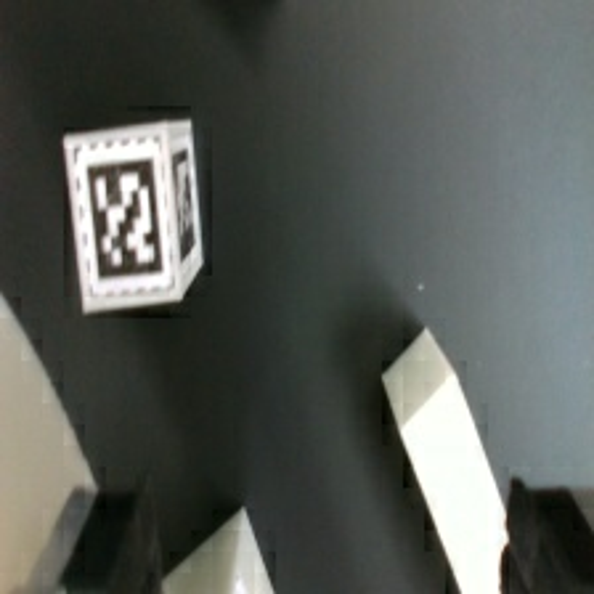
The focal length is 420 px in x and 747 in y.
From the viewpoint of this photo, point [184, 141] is 14.3 centimeters away.
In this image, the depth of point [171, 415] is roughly 16.7 centimeters.
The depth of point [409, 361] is 15.7 centimeters.
